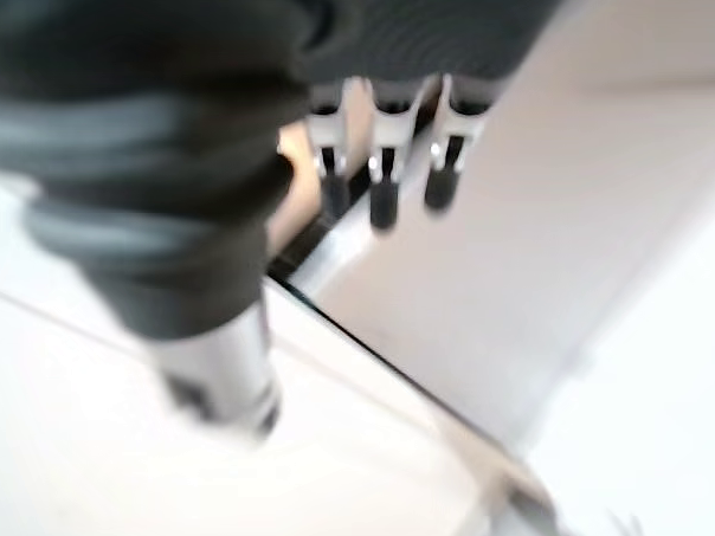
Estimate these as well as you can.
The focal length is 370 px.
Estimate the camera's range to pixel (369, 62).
The distance between the lens and pixel (369, 62) is 7.1 cm.

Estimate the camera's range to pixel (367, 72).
The distance between the lens and pixel (367, 72) is 7.4 cm.

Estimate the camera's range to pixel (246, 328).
The distance between the lens and pixel (246, 328) is 10.0 cm.

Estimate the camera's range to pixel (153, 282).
The distance between the lens and pixel (153, 282) is 7.2 cm.

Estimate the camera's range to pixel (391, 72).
The distance between the lens and pixel (391, 72) is 7.4 cm.

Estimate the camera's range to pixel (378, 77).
The distance between the lens and pixel (378, 77) is 7.5 cm.

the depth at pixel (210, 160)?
Looking through the camera, pixel (210, 160) is about 5.4 cm away.

